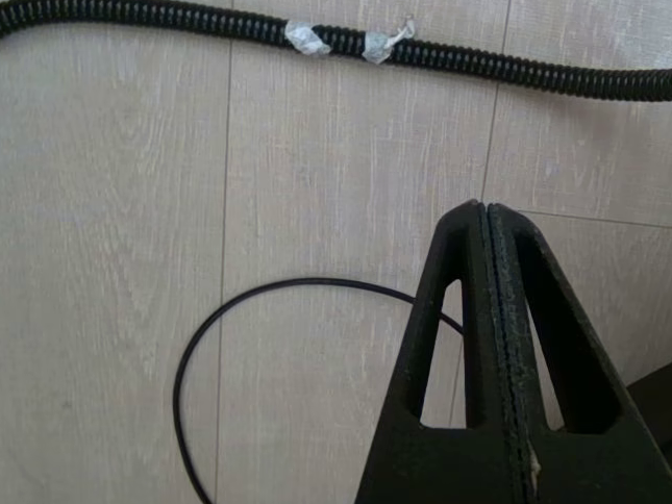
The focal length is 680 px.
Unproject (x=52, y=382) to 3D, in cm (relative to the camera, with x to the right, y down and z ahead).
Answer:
(-24.1, 11.3, 61.9)

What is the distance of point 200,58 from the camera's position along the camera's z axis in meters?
0.53

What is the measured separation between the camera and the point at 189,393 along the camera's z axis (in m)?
0.61

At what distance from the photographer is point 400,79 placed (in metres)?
0.52

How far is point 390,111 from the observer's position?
0.53 metres

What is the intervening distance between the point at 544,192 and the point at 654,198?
9.1 centimetres

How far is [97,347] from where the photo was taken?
1.988 ft

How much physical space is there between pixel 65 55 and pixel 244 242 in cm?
19.3

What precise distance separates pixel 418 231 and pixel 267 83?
0.17 m

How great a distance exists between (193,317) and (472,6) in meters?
0.34

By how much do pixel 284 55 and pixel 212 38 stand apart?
56 millimetres

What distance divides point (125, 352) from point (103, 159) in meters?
0.16

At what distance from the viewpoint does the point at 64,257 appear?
58.8cm

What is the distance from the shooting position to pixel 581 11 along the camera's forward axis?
19.50 inches

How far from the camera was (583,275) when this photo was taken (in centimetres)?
54.4

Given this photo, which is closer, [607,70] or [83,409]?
[607,70]

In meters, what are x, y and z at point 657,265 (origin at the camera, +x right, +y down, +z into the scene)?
(0.269, 0.011, 0.536)

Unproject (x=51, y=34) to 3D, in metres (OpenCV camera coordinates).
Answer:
(-0.211, -0.164, 0.541)

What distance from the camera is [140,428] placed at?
2.040 feet
